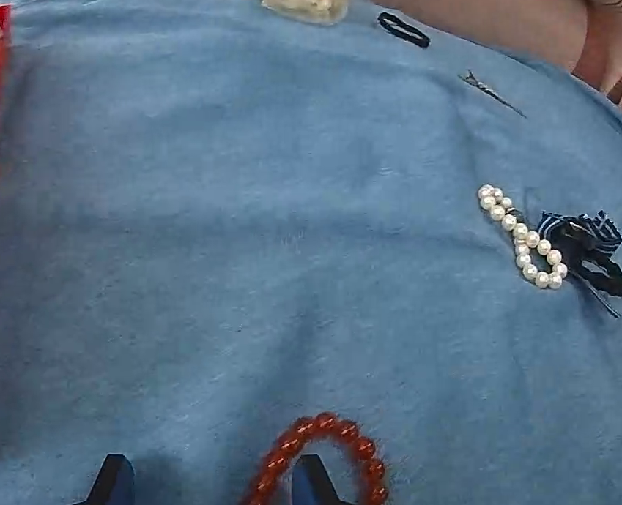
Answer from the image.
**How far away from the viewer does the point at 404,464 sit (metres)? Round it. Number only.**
0.14

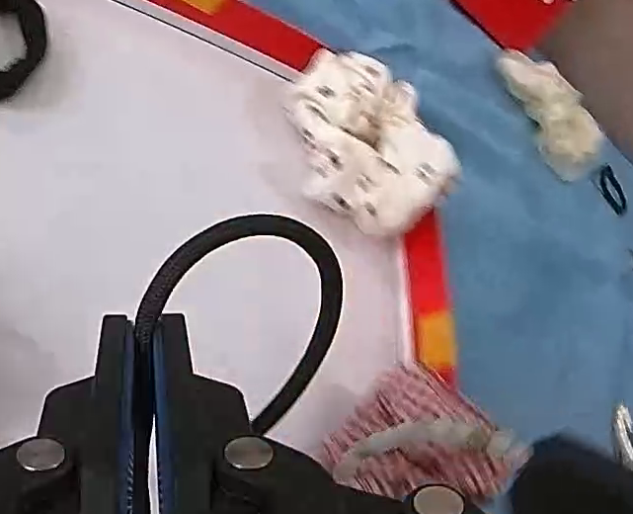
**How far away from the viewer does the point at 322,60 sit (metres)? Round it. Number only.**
0.27

